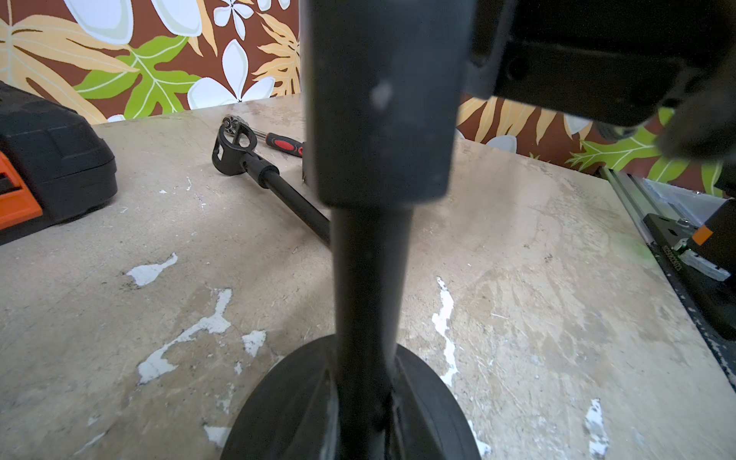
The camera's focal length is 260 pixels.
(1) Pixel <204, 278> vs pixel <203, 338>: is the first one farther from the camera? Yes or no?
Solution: yes
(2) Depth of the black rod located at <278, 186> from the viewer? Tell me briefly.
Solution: About 24.8 cm.
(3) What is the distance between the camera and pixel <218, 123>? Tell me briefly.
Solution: It's about 43.4 cm away.
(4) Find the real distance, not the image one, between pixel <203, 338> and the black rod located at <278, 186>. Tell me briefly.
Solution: Around 13.8 cm.
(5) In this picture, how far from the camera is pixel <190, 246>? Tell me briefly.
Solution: About 20.7 cm.
